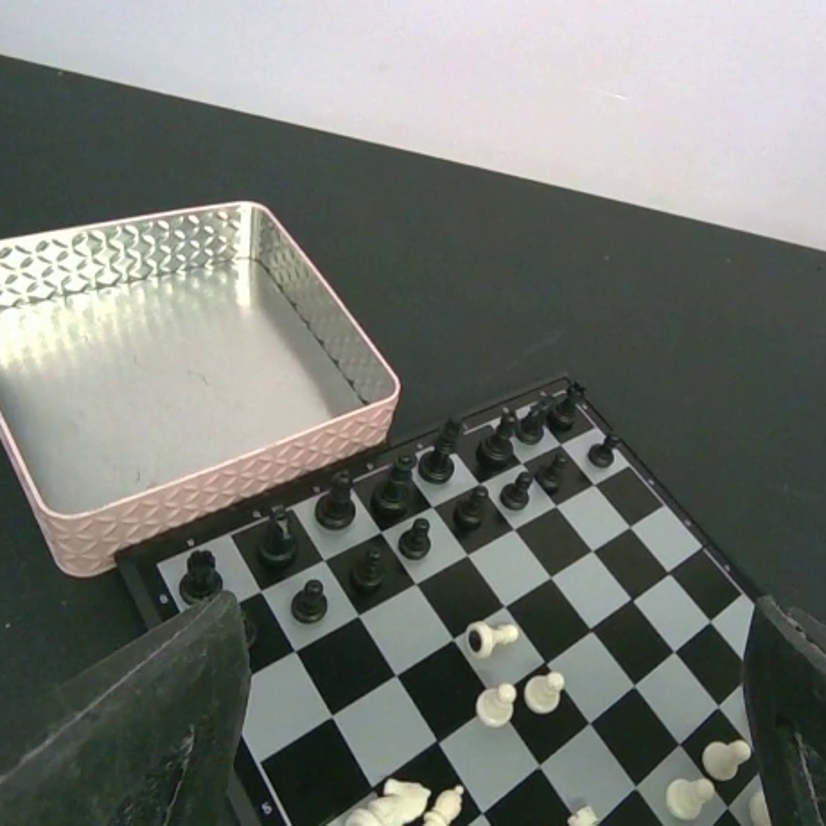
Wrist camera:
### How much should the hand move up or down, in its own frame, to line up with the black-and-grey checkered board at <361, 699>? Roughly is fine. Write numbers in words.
Down one hundred sixty-nine millimetres

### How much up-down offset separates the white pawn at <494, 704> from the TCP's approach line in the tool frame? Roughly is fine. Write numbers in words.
Down one hundred seventy-six millimetres

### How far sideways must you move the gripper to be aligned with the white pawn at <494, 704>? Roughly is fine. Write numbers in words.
Left three millimetres

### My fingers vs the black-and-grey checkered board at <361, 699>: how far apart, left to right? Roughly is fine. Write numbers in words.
Left fifty-nine millimetres

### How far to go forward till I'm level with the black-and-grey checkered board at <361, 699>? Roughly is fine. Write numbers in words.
One hundred thirty-eight millimetres

